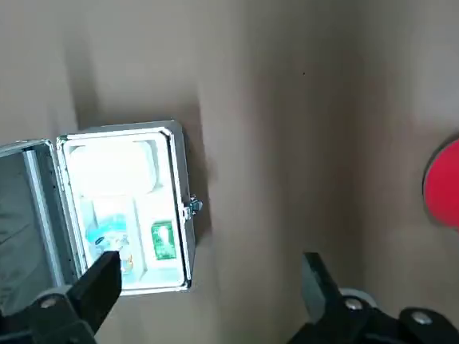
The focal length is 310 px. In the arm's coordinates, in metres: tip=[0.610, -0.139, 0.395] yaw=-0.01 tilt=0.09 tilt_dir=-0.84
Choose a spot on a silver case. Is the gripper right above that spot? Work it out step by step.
Silver case: at (125, 200)
Where the gripper would land: (215, 142)
Error right in the picture ≈ -0.138 m
Error up in the picture ≈ -0.074 m
Picture right, in the arm's axes = (cos(yaw), sin(yaw)) = (cos(-0.01), sin(-0.01)) = (1.000, -0.010)
Picture up, in the arm's axes = (-sin(yaw), cos(yaw)) = (0.010, 1.000)
Move = error right × picture right + error up × picture up = -0.138 × (1.000, -0.010) + (-0.074) × (0.010, 1.000) = (-0.139, -0.073) m
Goal = tip + move = (0.610, -0.139) + (-0.139, -0.073) = (0.471, -0.212) m
Length of the move = √((-0.139)² + (-0.073)²) = 0.157 m
Lined up (within 0.02 m)? 0.157 ≥ 0.02, so no
